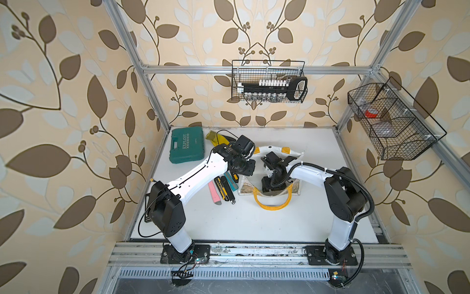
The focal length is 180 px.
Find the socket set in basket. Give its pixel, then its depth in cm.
(293, 88), 84.5 cm
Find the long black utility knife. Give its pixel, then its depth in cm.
(231, 197), 90.6 cm
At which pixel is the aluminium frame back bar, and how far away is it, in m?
(224, 69), 0.935 m
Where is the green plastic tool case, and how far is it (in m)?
(186, 143), 1.081 m
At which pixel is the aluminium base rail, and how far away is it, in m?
(126, 255), 0.766 m
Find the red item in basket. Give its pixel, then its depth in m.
(370, 113), 0.821 m
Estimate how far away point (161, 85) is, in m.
1.026
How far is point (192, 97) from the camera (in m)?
1.084
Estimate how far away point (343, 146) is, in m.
1.160
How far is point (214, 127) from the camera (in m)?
1.249
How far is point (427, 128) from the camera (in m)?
0.638
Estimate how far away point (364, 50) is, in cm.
87.1
